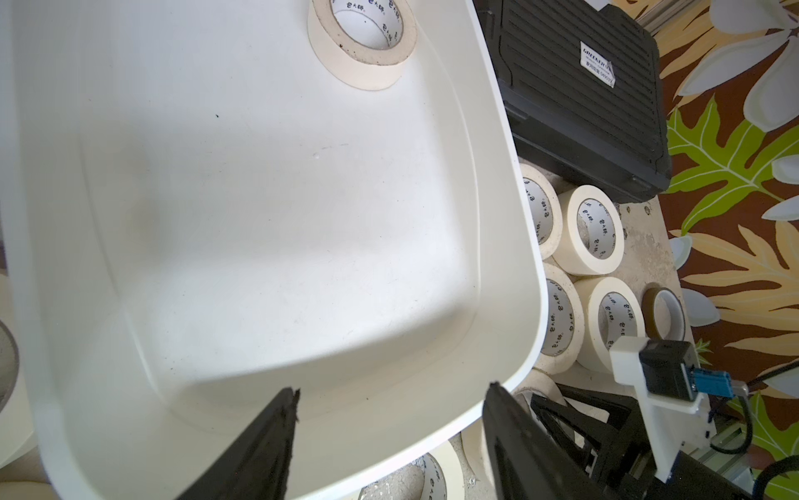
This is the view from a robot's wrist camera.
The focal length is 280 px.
> With 12 o'clock as straight ahead, which is closer to the direction of the art tape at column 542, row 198 for a viewer in front of the camera looking back at it: 9 o'clock or 3 o'clock? Answer in JSON.
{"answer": "9 o'clock"}
> For someone facing the lens head-on, which arm, left or right, could reach the smooth white plastic tub at column 264, row 228 without crossing their body? Answer in JSON.
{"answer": "right"}
> If only the right half of the picture were kept, would the art tape be cropped out? Answer in JSON.
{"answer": "no"}
